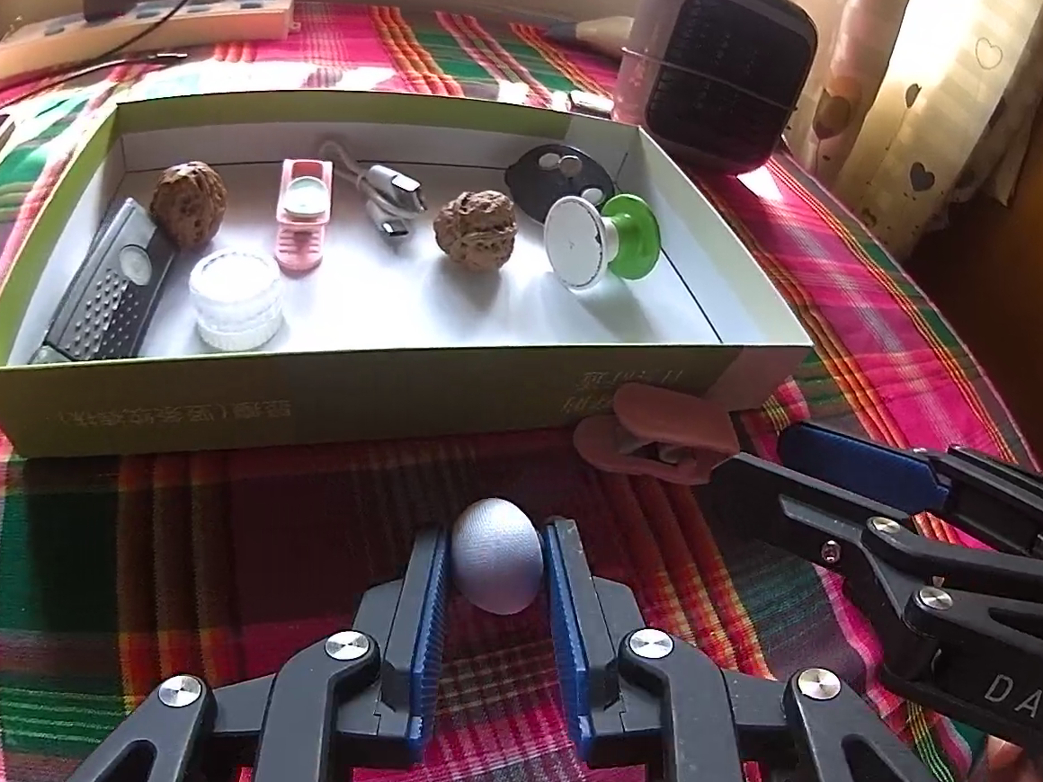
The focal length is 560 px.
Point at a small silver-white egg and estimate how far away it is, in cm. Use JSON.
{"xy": [497, 566], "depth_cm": 10.8}
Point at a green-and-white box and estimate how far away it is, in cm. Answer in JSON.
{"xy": [352, 403], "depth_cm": 12.5}
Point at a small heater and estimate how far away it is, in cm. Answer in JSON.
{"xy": [721, 65], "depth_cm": 26.0}
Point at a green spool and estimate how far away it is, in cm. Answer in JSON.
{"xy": [600, 235], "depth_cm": 17.7}
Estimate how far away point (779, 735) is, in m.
0.061
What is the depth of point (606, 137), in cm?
24.1
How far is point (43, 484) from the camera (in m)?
0.108
